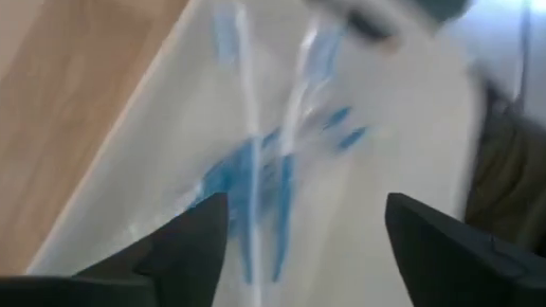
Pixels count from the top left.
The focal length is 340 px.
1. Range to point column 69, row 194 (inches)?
That's 6.2in.
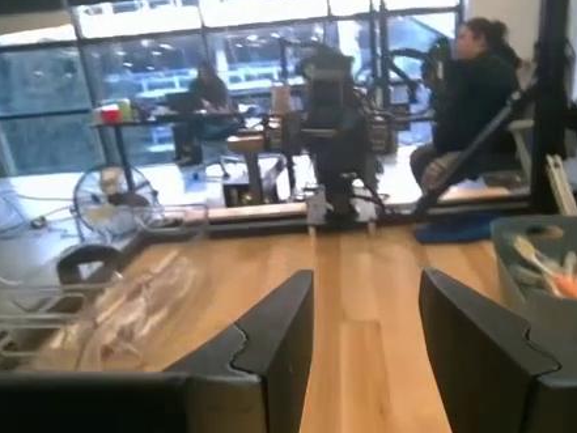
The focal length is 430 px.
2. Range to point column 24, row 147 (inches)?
That's 206.6in.
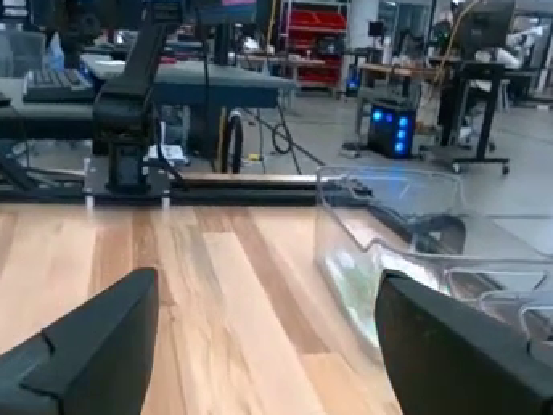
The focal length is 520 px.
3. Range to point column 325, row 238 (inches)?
That's 24.6in.
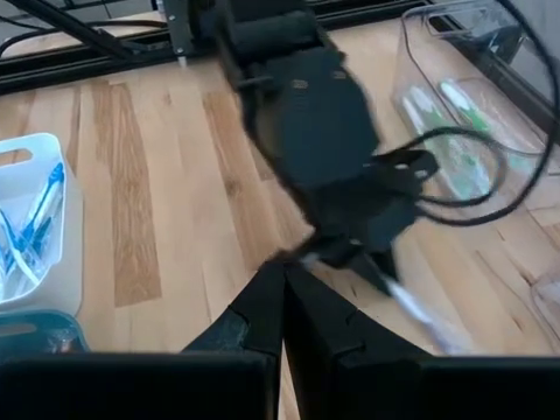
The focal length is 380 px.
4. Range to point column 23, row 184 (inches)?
That's 15.9in.
